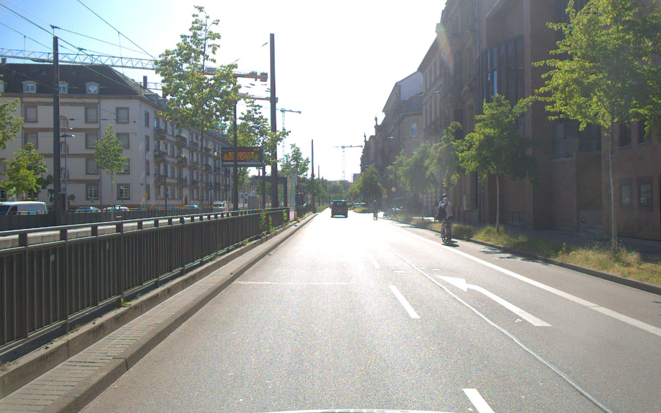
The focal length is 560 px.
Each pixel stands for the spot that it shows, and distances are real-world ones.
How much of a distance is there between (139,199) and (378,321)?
7092cm

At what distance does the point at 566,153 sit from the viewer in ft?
87.3

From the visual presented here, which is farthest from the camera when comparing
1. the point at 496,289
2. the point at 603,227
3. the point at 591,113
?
the point at 603,227

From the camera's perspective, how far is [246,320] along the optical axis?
285 inches

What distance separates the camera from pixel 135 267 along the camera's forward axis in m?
6.89

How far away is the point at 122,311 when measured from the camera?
631 centimetres

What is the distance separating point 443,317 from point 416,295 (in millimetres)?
1808

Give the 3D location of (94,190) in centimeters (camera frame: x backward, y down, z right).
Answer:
(-7250, -161, -3149)

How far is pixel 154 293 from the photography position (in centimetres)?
749

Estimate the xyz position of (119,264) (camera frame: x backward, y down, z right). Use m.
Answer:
(-6.46, 0.68, -2.52)

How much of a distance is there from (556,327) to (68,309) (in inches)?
225

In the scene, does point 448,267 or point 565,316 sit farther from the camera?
point 448,267

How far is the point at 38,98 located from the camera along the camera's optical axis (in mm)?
70920

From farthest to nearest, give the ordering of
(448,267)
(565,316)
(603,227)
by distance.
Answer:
(603,227) > (448,267) > (565,316)

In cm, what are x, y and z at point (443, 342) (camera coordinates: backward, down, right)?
(-623, 150, 121)

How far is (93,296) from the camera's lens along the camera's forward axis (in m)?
5.73

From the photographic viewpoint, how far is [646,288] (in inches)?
426

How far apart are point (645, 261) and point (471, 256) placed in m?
4.68

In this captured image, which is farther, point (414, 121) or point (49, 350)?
point (414, 121)

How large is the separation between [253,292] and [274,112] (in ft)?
67.1

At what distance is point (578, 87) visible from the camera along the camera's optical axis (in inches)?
545

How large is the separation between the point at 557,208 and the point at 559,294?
19230 millimetres

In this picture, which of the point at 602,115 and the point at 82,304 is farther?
the point at 602,115
